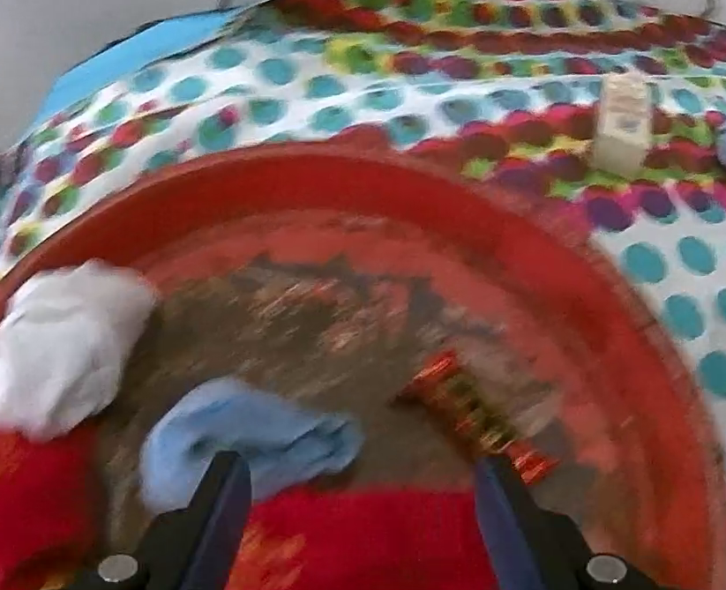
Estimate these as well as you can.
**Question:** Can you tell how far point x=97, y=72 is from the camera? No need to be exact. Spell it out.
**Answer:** thirty-one centimetres

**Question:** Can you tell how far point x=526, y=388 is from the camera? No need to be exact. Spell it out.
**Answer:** twenty-one centimetres

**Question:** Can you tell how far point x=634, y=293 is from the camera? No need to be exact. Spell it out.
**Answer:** nineteen centimetres

